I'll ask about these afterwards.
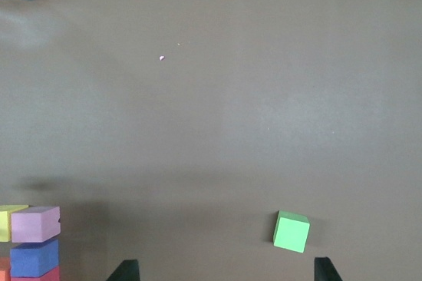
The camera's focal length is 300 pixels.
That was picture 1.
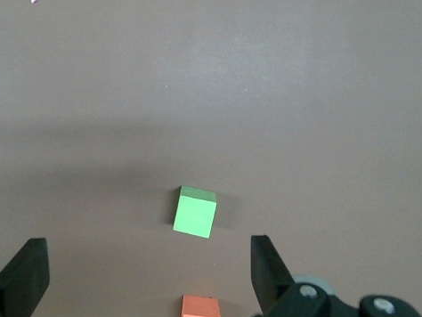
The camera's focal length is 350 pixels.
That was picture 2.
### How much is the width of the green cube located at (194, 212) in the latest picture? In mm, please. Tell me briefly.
Something like 61 mm.

